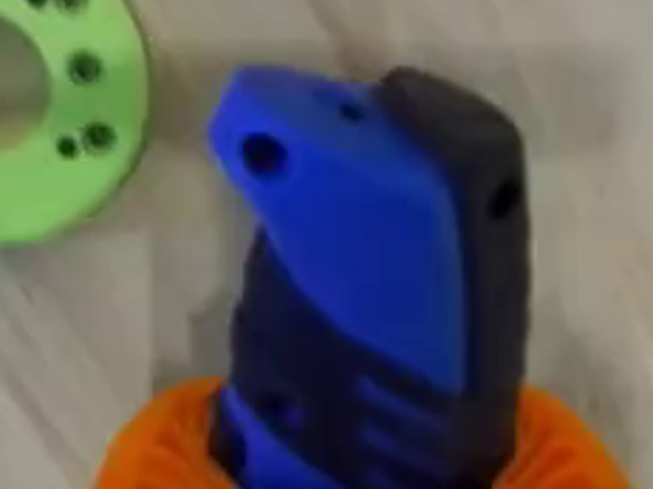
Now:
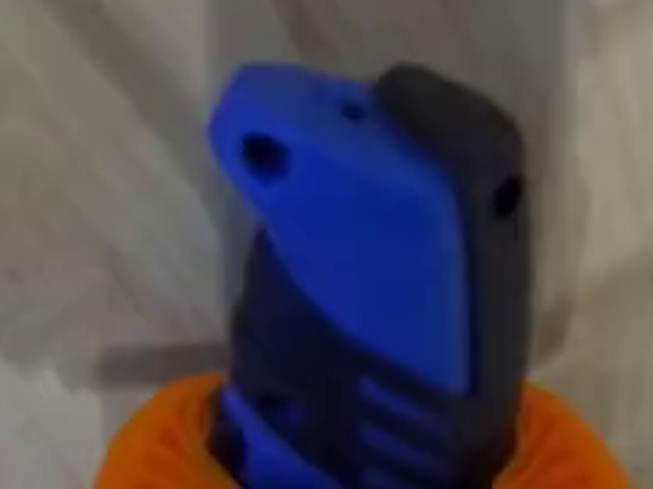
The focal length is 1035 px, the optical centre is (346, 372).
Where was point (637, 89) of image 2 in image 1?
[541, 100]
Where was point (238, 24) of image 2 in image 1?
[321, 75]
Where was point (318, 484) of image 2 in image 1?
moved
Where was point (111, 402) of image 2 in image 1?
hidden
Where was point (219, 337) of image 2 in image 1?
hidden
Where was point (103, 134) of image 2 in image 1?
hidden
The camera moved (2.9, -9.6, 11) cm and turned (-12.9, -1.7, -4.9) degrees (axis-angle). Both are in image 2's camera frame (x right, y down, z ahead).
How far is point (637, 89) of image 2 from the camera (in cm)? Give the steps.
Match in image 1: (541, 100)
Lens distortion: small
With the camera's turn undone = (541, 100) rotated by (12.9, 1.7, 4.9) degrees = (628, -151)
Disparity in y = -151 − 89 = -240 px
Pixels from centre = -151 − 372 = -523 px
Depth = (focal length × move down − pixels from centre × move ahead) / disparity = (1035 × (-9.6) − (-523) × 11) / (-240) = (-9936 − (-5753)) / (-240) = -4183 / (-240) = 17.4 cm
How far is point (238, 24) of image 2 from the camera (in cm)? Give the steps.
Match in image 1: (321, 75)
Lens distortion: small
With the camera's turn undone = (321, 75) rotated by (12.9, 1.7, 4.9) degrees = (389, -199)
Disparity in y = -199 − 24 = -223 px
Pixels from centre = -199 − 372 = -571 px
Depth = (focal length × move down − pixels from centre × move ahead) / disparity = (1035 × (-9.6) − (-571) × 11) / (-223) = (-9936 − (-6281)) / (-223) = -3655 / (-223) = 16.4 cm
